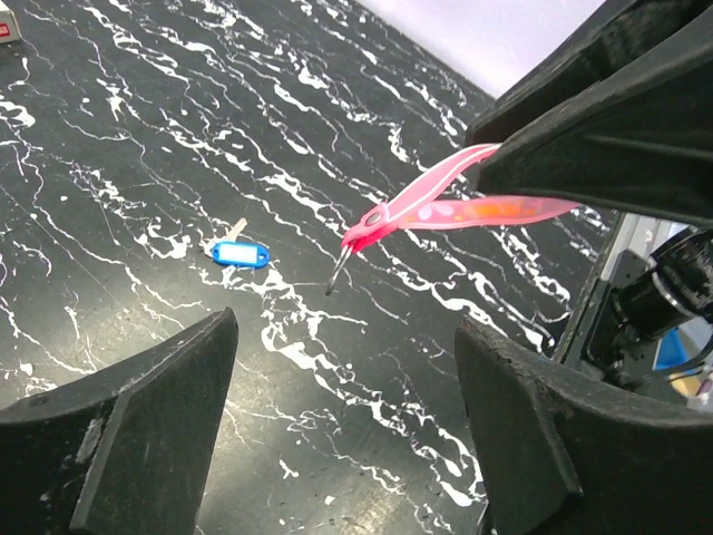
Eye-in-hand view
Estimate, in the real 3D scene, the distance from the spot at column 185, row 137 to the strap located at column 446, row 210. -> 13.9 inches.
How much larger is the depth of the spot at column 185, row 137 than that of the strap located at column 446, row 210? -> 10.6 inches.
Who is nearer to the camera, the spot at column 199, row 224 or the spot at column 635, row 207? -> The spot at column 635, row 207.
How far back from the lens is the spot at column 193, row 197? -> 15.6 inches.
